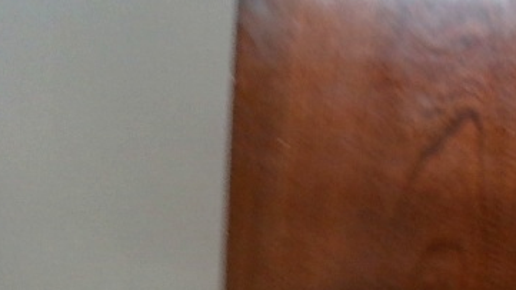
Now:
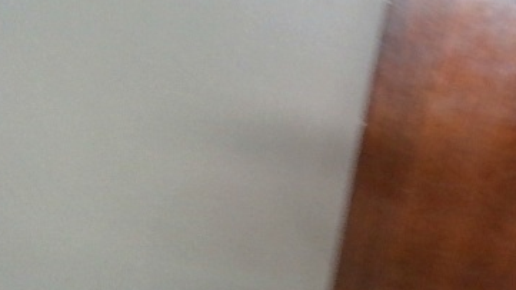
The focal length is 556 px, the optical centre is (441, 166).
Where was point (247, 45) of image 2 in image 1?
[187, 46]
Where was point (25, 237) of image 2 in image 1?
[5, 251]
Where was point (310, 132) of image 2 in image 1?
hidden
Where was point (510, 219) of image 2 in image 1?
[391, 163]
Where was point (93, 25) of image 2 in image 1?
[49, 43]
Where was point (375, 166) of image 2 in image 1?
[249, 119]
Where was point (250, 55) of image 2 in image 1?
[191, 55]
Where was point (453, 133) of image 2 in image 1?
[320, 78]
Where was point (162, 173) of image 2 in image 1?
[121, 178]
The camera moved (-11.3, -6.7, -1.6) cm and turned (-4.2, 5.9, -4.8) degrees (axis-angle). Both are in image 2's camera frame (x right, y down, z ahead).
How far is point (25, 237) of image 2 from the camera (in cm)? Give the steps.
Match in image 1: (5, 251)
Lens distortion: too large to triangulate
Depth by eye ≈ 57.5 cm
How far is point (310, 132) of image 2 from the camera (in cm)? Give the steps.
Match in image 1: hidden, so can't triangulate
Depth by eye ≈ 55.5 cm
